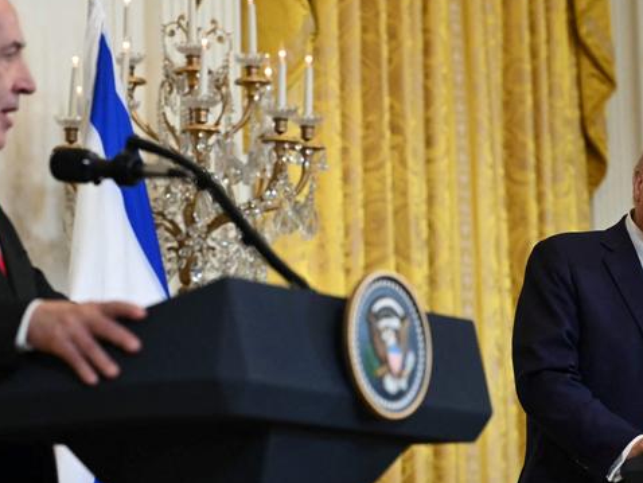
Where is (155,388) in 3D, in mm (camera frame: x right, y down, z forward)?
(-208, 183, 3273)

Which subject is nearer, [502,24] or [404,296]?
[404,296]

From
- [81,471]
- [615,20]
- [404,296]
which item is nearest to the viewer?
[404,296]

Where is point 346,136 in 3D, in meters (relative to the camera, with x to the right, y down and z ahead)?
(0.10, -0.43, 10.71)

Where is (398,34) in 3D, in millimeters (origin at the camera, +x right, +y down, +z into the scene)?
(328, -880, 11119)

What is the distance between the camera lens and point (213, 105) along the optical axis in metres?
8.50

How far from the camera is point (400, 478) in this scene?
10677 mm

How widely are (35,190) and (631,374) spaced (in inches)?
111

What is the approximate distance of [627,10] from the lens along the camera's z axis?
13033mm

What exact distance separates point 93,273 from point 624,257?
77.7 inches

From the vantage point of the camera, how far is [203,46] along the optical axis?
28.0 feet

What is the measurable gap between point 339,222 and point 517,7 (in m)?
2.00

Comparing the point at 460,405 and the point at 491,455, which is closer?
the point at 460,405

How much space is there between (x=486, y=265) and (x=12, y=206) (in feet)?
11.1

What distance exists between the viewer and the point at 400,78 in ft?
36.3

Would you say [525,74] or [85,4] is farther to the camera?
[525,74]

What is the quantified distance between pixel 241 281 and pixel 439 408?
59 centimetres

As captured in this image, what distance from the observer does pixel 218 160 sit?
28.2 ft

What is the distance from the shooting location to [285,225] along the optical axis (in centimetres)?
884

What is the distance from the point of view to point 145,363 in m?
3.32

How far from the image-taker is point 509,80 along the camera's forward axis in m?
12.0

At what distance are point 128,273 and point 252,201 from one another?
652 mm

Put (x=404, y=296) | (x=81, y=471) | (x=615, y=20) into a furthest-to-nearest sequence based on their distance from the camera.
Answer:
1. (x=615, y=20)
2. (x=81, y=471)
3. (x=404, y=296)
